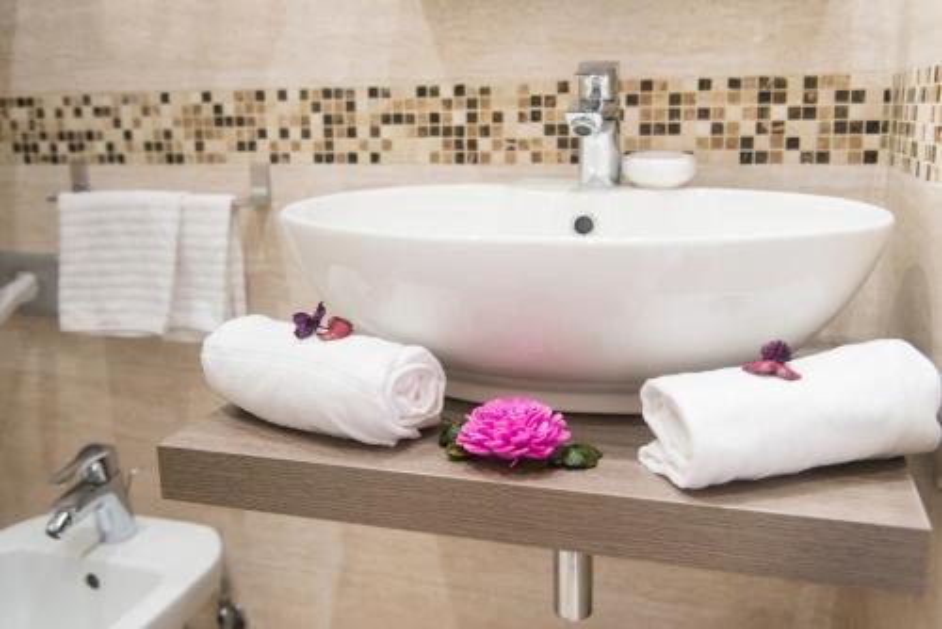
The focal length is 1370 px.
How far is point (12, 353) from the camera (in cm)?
217.8
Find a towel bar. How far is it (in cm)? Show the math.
Pixel: (240, 202)
Edge pixels: (49, 194), (270, 189)
Apparent size = √((270 − 49)² + (194 − 189)²) = 221 px
Real size ≈ 31.1 cm
Distance = focal length × real size ÷ apparent size = 1370 × 31.1 ÷ 221 = 192.8 cm
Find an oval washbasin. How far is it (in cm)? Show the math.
Pixel: (586, 285)
Edge pixels: (309, 279), (863, 279)
Apparent size = 863 − 309 = 554 px
Real size ≈ 51.4 cm
Distance = focal length × real size ÷ apparent size = 1370 × 51.4 ÷ 554 = 127.1 cm
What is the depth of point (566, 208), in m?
1.624
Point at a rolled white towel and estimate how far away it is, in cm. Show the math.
Pixel: (324, 381)
Edge pixels: (202, 356), (441, 403)
Apparent size = √((441 − 202)² + (403 − 356)²) = 244 px
Real size ≈ 22.9 cm
Distance = focal length × real size ÷ apparent size = 1370 × 22.9 ÷ 244 = 128.6 cm
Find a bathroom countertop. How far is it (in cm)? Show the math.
Pixel: (566, 499)
Edge pixels: (159, 454), (927, 539)
Apparent size = √((927 − 159)² + (539 − 454)²) = 773 px
Real size ≈ 67.3 cm
Distance = focal length × real size ÷ apparent size = 1370 × 67.3 ÷ 773 = 119.3 cm
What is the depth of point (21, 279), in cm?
207.2
